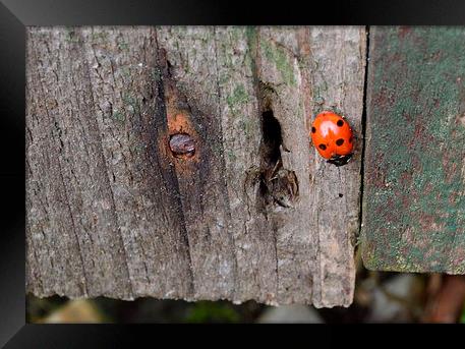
Tell me the distance from the viewpoint to the red ladybird with black spot near (332,137).
About 11.4 centimeters.

Estimate the distance that separates the spot at (285,153) and the weathered wooden plank near (206,188).
About 1.3 centimeters.

How far from the camera would you say the weathered wooden plank near (206,188) is?
About 12.4 centimeters.

Depth of the spot at (285,153) from the viewer?
About 12.2 centimeters.

i need the depth for the spot at (447,39)
About 11.1 centimeters.

Range to the spot at (448,210)?
About 12.4 centimeters.

How far into the scene is the spot at (84,83), counting from the camera?
About 11.8 centimeters.

